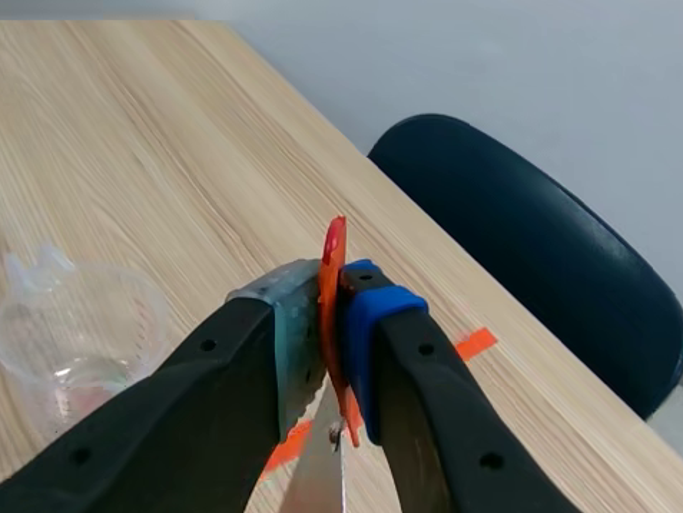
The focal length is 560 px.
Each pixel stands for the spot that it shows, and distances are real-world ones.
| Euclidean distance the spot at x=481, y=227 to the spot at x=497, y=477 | 60.1 cm |
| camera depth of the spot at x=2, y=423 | 37.5 cm |
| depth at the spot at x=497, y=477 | 6.0 cm |
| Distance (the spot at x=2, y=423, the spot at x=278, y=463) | 18.0 cm |
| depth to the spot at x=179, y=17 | 87.8 cm |
